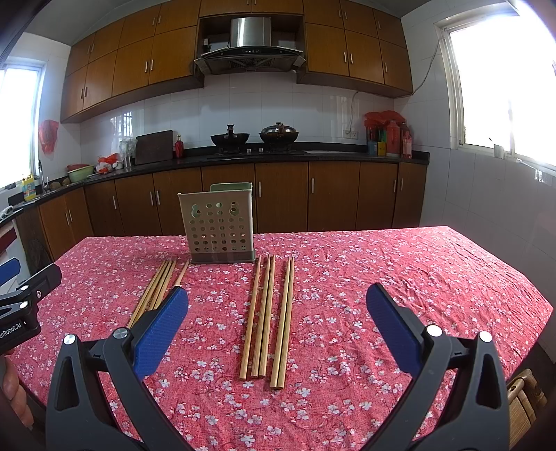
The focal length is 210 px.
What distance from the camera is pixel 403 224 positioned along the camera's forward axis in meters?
1.780

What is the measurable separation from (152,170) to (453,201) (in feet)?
7.882

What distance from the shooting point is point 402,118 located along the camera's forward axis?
1.757 metres

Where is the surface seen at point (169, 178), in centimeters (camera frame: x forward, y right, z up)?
(139.4, -78.3, 34.5)

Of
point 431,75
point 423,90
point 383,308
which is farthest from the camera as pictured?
point 423,90

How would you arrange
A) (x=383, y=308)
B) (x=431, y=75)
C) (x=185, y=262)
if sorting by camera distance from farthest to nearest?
(x=431, y=75) → (x=185, y=262) → (x=383, y=308)

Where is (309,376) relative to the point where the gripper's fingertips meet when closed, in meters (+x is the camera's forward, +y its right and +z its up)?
(0.058, 0.033, -0.126)

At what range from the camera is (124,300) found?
0.917 ft

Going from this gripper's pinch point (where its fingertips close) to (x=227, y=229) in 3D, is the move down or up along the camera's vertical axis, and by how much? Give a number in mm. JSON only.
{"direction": "up", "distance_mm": 29}

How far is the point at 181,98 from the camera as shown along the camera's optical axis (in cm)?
167.8

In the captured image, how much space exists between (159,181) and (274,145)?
3.116 feet

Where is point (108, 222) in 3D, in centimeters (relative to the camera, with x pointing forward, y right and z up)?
(143.5, -145.9, 2.3)

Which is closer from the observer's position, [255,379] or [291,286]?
[255,379]

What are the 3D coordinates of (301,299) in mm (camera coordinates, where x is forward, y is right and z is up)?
(313, 37, -113)

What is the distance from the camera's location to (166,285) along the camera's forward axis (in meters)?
0.331

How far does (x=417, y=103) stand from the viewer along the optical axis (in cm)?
154.4

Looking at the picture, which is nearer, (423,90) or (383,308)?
(383,308)

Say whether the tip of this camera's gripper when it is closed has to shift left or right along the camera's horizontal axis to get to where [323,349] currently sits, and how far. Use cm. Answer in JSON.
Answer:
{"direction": "right", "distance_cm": 5.3}

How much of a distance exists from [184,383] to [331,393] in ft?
0.509

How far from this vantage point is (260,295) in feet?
1.057

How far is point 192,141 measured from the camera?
72.51 inches

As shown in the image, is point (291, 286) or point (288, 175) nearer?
point (291, 286)

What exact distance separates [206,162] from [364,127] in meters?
1.655

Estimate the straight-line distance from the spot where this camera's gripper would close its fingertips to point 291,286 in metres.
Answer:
0.219

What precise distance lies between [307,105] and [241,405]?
2.203 meters

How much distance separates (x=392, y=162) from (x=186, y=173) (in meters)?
1.621

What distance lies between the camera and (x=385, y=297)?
3.46 inches
